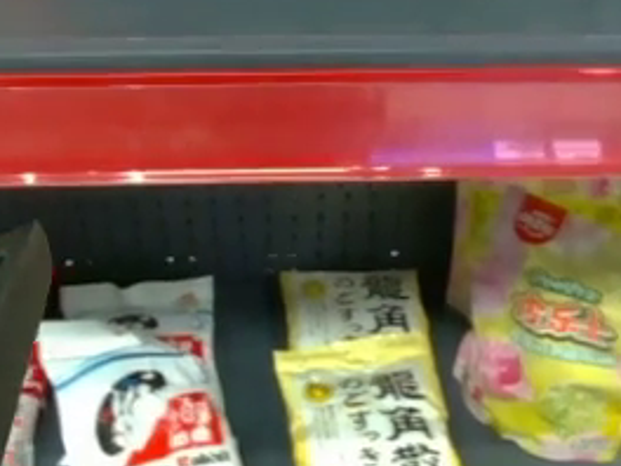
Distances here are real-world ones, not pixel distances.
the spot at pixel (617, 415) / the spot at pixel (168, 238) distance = 392 millimeters.
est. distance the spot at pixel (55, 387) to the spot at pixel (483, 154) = 391 millimeters.
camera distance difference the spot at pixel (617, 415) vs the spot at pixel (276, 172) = 279 millimeters.
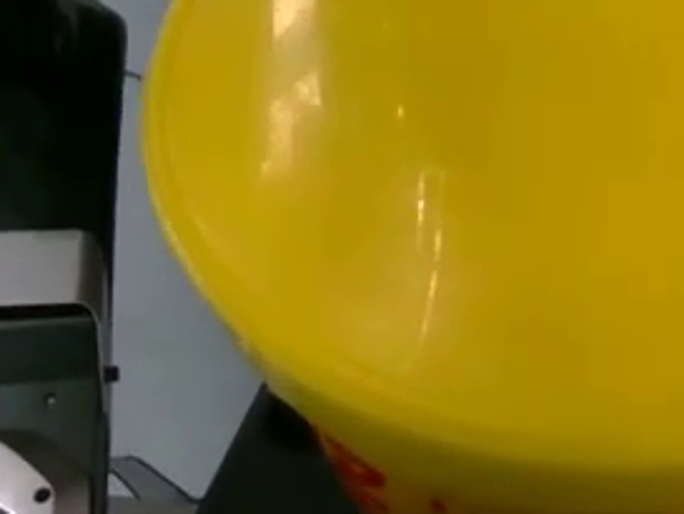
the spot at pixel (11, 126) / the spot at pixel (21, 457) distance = 220 millimeters.
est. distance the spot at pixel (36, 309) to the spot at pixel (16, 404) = 53 millimeters.
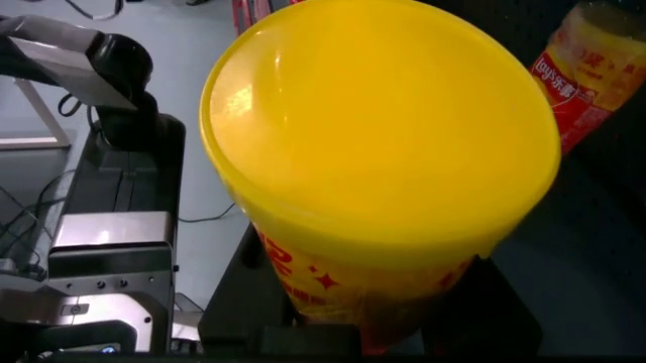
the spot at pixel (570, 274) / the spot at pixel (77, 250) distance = 606 millimeters.
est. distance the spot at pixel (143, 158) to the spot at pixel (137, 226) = 133 millimeters.
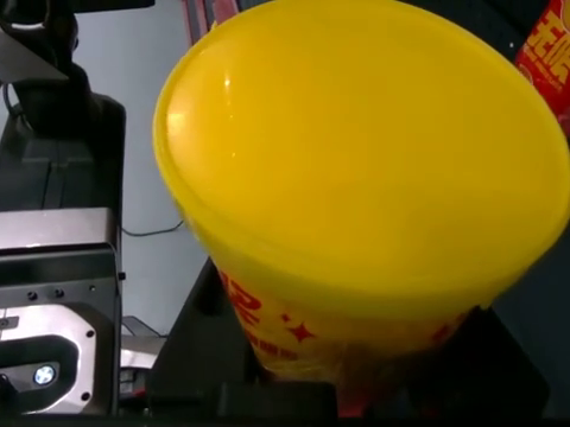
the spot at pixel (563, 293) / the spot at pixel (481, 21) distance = 357 millimeters.
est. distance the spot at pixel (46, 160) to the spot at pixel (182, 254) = 945 millimeters.
